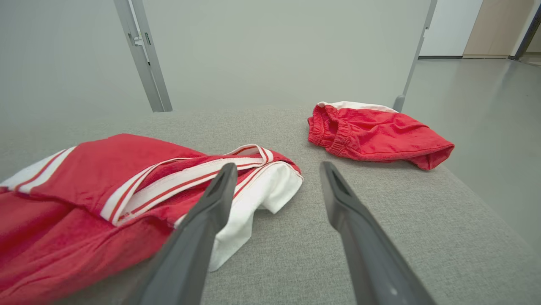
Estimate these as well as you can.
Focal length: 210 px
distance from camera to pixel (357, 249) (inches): 2.6
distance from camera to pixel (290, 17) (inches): 26.5
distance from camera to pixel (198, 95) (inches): 30.4
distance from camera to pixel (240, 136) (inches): 13.7
